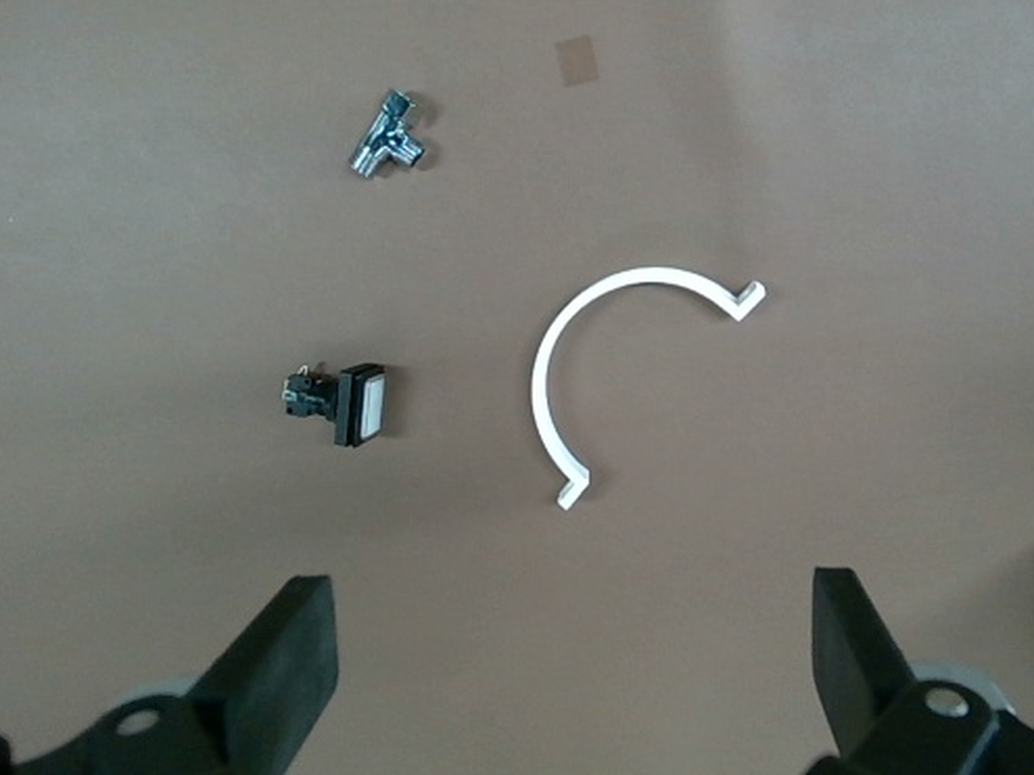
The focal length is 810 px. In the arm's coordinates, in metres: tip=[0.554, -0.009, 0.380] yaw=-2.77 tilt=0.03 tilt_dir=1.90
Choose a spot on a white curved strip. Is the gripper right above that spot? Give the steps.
White curved strip: pixel (554, 339)
Spot straight below the gripper: (615, 307)
Error right in the image ≈ -0.040 m
Error up in the image ≈ -0.020 m
Image right, in the arm's axes = (cos(yaw), sin(yaw)) = (cos(-2.77), sin(-2.77)) = (-0.932, -0.363)
Image up, in the arm's axes = (-sin(yaw), cos(yaw)) = (0.363, -0.932)
Move = error right · image right + error up · image up = -0.040 · (-0.932, -0.363) + (-0.020) · (0.363, -0.932) = (0.030, 0.033) m
Goal = tip + move = (0.554, -0.009) + (0.030, 0.033) = (0.584, 0.024) m
Distance to move = √(0.030² + 0.033²) = 0.045 m
Lined up (within 0.02 m)? 0.045 ≥ 0.02, so no
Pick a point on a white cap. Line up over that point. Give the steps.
White cap: pixel (347, 400)
Spot straight below the gripper: (615, 307)
Error right in the image ≈ -0.173 m
Error up in the image ≈ -0.053 m
Image right, in the arm's axes = (cos(yaw), sin(yaw)) = (cos(-2.77), sin(-2.77)) = (-0.932, -0.363)
Image up, in the arm's axes = (-sin(yaw), cos(yaw)) = (0.363, -0.932)
Move = error right · image right + error up · image up = -0.173 · (-0.932, -0.363) + (-0.053) · (0.363, -0.932) = (0.142, 0.112) m
Goal = tip + move = (0.554, -0.009) + (0.142, 0.112) = (0.696, 0.103) m
Distance to move = √(0.142² + 0.112²) = 0.181 m
Lined up before moving (within 0.02 m)? 0.181 ≥ 0.02, so no
